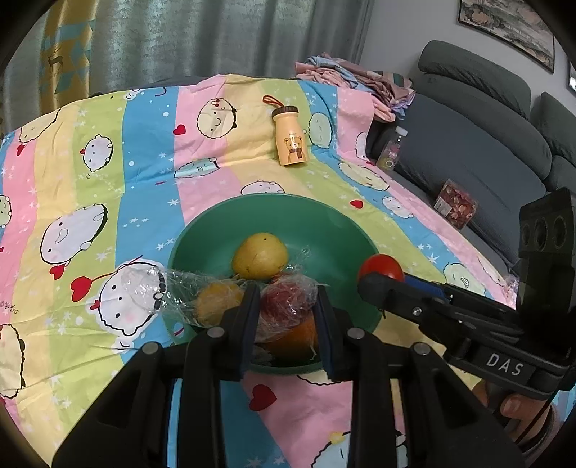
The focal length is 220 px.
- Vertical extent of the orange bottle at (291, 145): 13 centimetres.
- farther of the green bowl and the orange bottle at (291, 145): The orange bottle.
